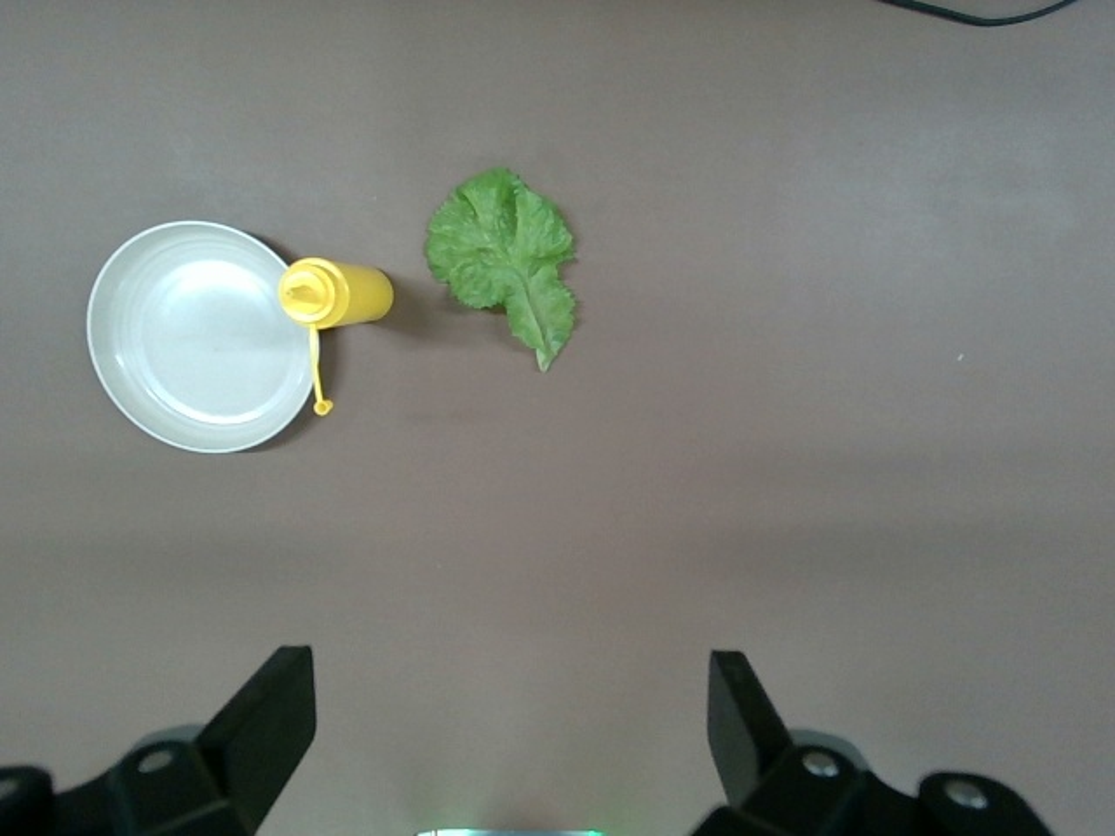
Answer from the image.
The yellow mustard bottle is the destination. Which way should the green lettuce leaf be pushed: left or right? Left
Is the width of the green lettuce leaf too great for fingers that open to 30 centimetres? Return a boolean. False
